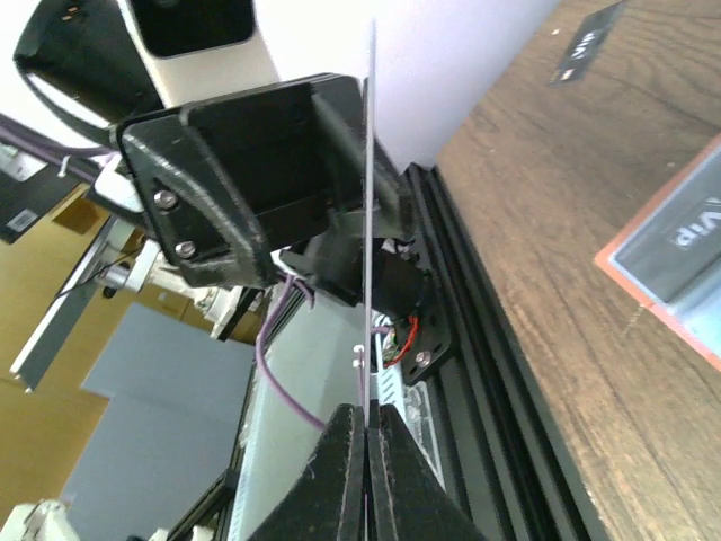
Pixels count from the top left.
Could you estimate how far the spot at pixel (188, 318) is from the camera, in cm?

408.6 centimeters

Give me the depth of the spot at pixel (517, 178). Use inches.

17.0 inches

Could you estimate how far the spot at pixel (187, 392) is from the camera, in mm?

3577 millimeters

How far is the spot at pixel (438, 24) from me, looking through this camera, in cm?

59.9 centimeters

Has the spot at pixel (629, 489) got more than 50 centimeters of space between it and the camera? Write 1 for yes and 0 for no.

0

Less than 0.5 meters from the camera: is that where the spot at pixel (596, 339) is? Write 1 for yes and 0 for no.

1

